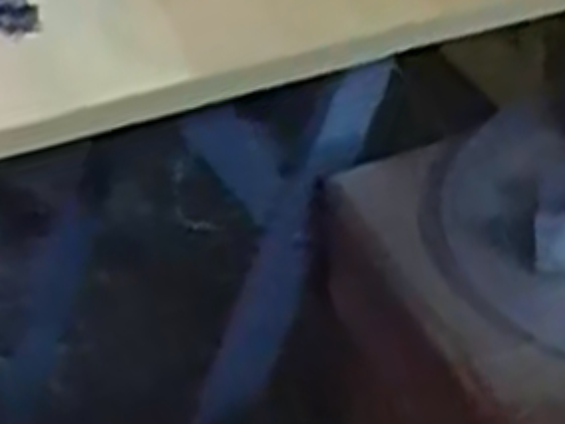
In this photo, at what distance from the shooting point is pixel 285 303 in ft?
2.736

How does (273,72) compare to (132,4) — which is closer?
(273,72)

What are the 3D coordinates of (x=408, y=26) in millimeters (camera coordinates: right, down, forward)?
(49, -71, 560)

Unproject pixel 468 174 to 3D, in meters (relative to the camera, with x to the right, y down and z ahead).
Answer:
(0.095, -0.019, 0.744)

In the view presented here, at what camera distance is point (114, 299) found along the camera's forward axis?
1248 mm

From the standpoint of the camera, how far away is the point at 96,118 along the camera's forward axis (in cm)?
53.4

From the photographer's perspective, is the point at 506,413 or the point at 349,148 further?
the point at 349,148

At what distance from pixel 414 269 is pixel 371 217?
3.6cm

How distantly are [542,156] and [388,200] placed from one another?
0.083m

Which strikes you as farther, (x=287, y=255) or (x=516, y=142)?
(x=287, y=255)

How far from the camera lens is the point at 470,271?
0.754 m

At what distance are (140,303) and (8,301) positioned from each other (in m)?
0.130

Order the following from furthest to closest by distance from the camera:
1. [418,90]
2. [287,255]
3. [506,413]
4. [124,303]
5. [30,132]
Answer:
[124,303], [287,255], [418,90], [506,413], [30,132]

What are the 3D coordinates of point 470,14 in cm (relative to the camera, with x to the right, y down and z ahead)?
(7.4, -7.7, 57.3)

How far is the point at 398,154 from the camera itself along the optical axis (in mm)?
750

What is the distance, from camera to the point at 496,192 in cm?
74.1

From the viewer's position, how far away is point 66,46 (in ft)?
1.807

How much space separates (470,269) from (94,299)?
22.30 inches

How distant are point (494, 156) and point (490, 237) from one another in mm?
42

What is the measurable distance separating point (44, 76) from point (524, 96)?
0.273 metres

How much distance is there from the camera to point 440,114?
28.97 inches

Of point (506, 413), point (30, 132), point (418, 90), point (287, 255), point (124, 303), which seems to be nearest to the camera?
point (30, 132)

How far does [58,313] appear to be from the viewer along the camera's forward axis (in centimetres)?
126.4
